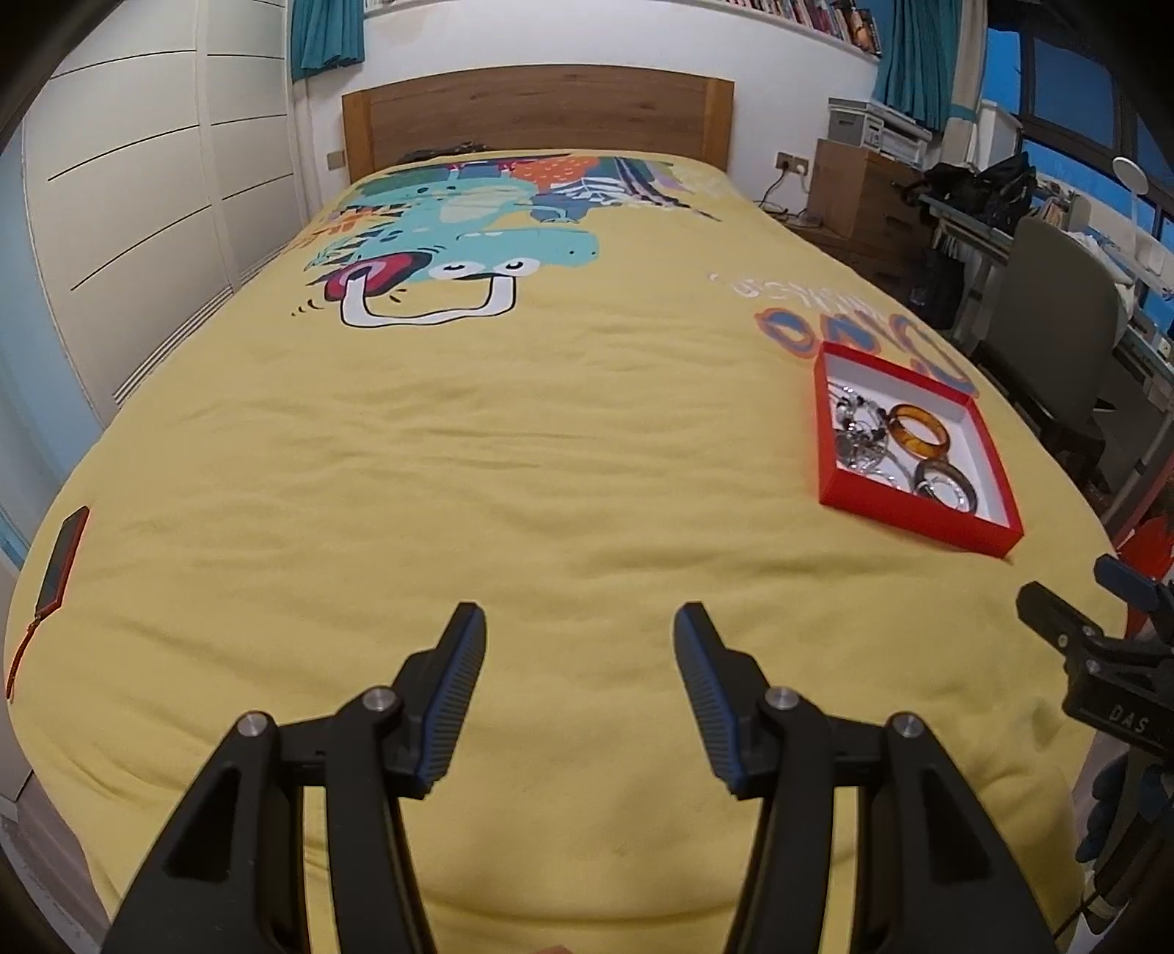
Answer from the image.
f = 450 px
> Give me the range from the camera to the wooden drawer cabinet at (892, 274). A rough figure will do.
The wooden drawer cabinet at (892, 274) sits about 1.45 m away.
